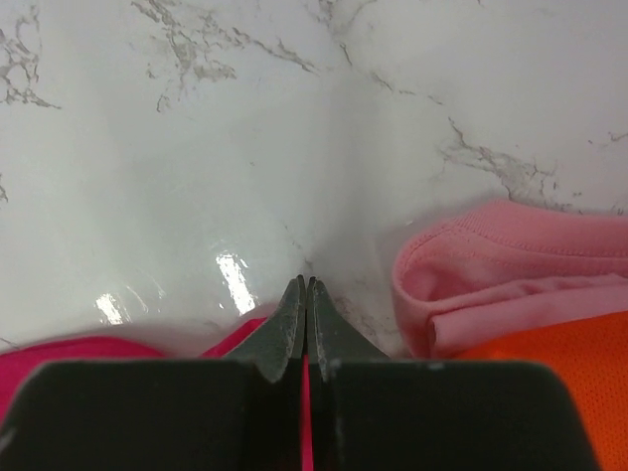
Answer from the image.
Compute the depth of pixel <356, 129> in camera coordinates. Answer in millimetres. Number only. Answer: 141
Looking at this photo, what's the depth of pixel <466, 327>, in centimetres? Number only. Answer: 12.3
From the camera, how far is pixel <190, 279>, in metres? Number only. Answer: 0.161
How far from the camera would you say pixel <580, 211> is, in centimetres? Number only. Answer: 13.9
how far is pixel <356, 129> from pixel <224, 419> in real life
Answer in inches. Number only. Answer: 4.9
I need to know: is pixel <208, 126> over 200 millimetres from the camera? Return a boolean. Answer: false
